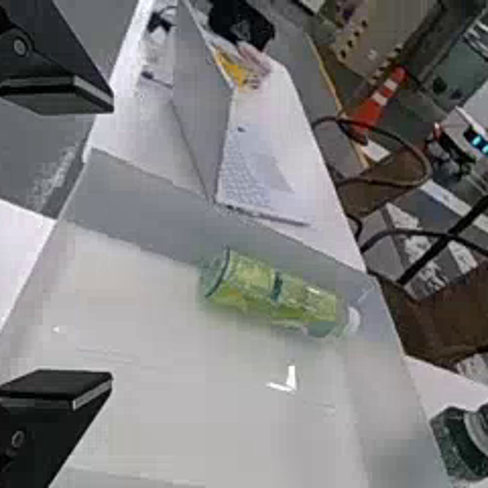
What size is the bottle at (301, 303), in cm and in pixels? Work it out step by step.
Physical size ≈ 18.3 cm
Opposite edges: (203, 269), (358, 324)
Size in pixels = sqrt((358 - 203)^2 + (324 - 269)^2) = 164 px
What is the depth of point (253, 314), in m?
0.457
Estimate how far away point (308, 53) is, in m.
6.824
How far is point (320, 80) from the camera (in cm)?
598.8
